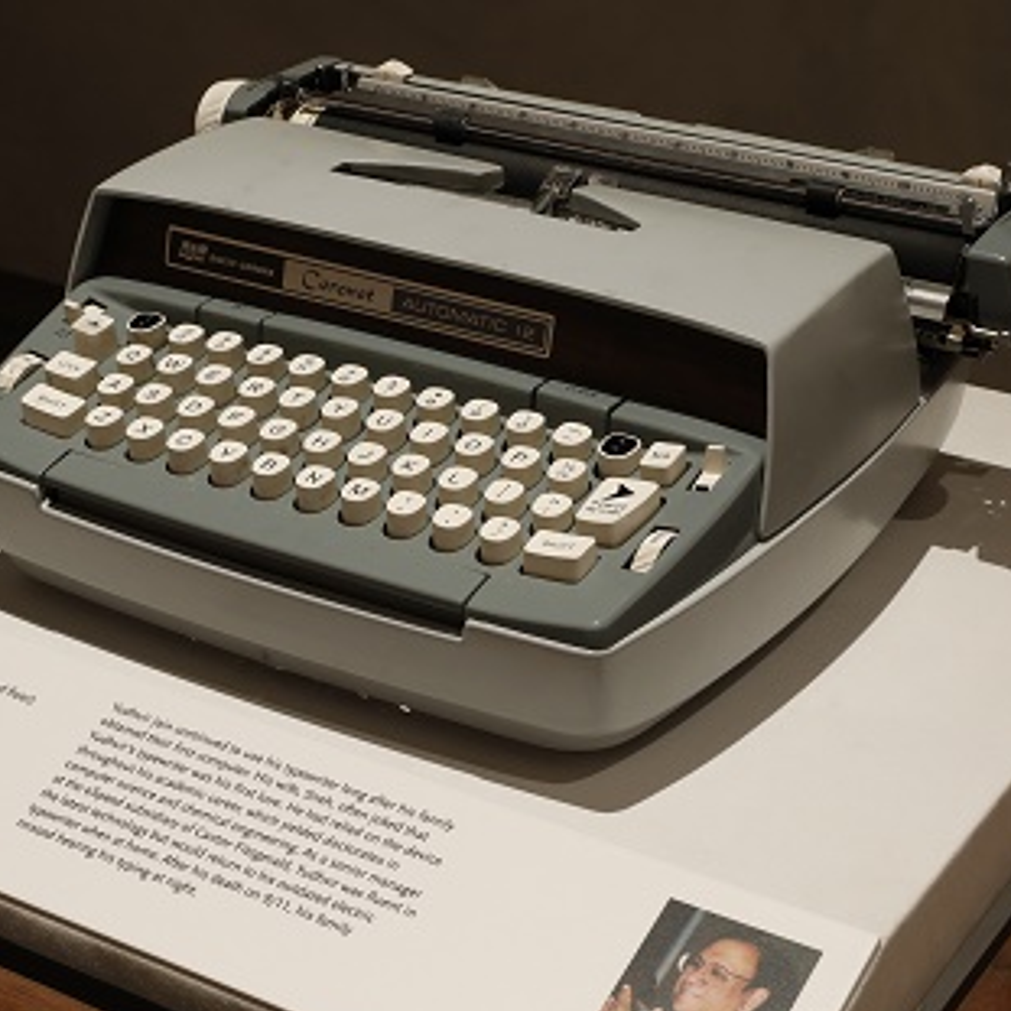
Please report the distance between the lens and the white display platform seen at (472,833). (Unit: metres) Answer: 1.20 m
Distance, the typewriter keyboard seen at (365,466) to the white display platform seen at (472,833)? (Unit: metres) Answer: 0.16 m
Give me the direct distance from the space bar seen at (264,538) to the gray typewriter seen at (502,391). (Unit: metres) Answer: 0.11 m
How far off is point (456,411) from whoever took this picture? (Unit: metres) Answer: 1.31 m
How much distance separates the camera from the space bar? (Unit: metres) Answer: 1.28 m
